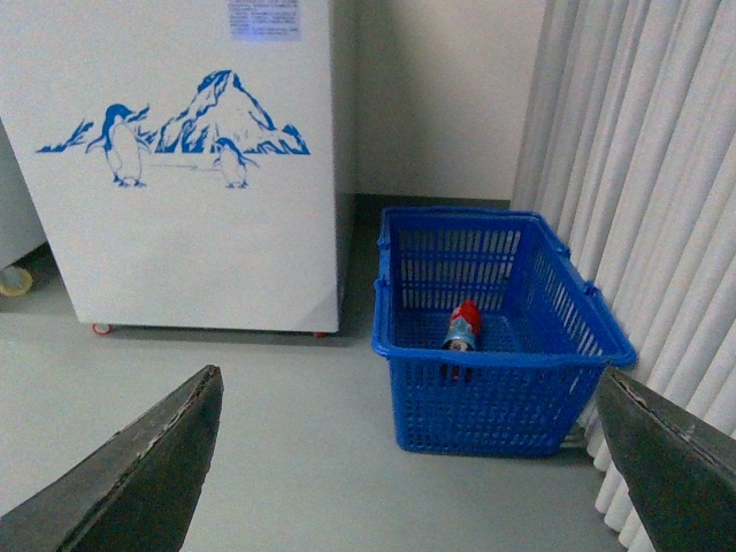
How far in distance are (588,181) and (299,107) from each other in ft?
1.501

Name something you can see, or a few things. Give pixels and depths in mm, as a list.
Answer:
- drink (462, 326): 917 mm
- blue crate (506, 381): 637 mm
- fridge (174, 173): 739 mm

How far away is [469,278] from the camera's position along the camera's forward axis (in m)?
1.000

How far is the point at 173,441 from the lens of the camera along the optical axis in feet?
0.257

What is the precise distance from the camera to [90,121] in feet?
2.293

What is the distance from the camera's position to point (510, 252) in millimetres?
964

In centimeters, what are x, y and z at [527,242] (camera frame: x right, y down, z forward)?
(32.6, -8.1, 93.8)

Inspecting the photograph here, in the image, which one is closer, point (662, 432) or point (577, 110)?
point (662, 432)

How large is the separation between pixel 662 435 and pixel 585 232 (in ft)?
2.374

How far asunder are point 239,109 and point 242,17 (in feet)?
0.403

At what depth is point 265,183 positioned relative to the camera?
2.448 feet

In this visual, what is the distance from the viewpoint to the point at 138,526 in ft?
0.234

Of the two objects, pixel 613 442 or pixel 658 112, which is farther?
pixel 658 112

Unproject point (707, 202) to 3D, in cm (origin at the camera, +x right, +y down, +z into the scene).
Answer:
(34.1, -7.9, 45.6)

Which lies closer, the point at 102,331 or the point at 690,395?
the point at 690,395

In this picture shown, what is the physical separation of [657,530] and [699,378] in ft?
1.618

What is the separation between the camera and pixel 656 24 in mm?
520

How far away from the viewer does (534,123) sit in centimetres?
92.3
